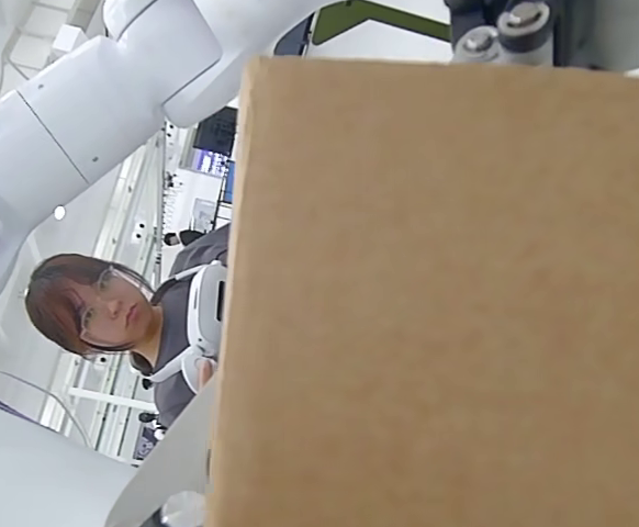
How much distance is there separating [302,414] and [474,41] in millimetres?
97

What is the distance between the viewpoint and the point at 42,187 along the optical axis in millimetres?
396

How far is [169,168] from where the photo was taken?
544.3 centimetres

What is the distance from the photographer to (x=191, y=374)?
0.851 m

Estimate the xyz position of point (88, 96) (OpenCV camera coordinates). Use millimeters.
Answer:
(-172, -125, 393)

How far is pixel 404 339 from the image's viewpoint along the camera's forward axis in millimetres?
61

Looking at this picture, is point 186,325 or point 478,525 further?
point 186,325

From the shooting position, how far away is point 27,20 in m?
5.226

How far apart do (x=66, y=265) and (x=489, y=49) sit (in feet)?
2.768

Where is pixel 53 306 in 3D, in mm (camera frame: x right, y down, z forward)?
(-432, 61, 809)

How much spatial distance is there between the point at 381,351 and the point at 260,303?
0.015m

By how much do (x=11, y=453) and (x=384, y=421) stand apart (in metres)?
0.342

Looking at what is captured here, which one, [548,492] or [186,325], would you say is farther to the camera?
[186,325]

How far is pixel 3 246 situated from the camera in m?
0.402

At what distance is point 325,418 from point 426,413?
0.45 inches

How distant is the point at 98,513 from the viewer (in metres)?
0.326

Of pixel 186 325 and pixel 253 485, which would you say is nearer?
pixel 253 485

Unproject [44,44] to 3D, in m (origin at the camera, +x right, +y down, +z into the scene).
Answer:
(-2.693, -2.162, 5.191)

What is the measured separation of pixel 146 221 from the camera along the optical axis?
522.8 cm

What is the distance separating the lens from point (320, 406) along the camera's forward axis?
0.189 feet

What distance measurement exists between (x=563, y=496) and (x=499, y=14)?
0.384 feet
